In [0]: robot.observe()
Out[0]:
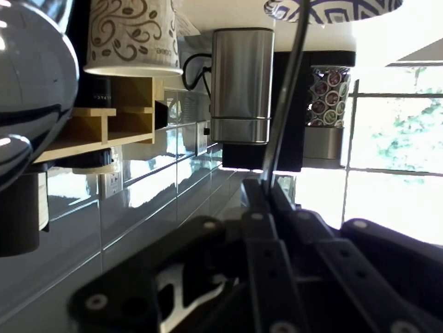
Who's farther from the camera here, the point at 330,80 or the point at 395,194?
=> The point at 395,194.
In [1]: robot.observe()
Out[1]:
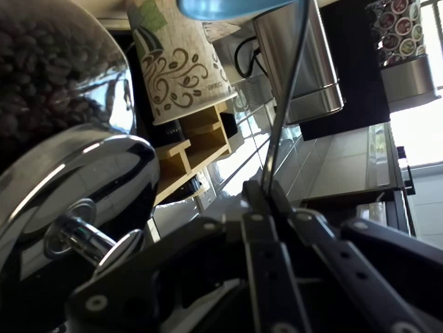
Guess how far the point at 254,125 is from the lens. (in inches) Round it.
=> 40 in.
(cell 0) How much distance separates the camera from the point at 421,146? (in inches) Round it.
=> 154 in.
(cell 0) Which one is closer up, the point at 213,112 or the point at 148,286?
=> The point at 148,286.
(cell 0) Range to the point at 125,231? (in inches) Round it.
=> 28 in.
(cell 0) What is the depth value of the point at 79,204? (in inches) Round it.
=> 22 in.
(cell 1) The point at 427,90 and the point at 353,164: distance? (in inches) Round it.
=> 25 in.
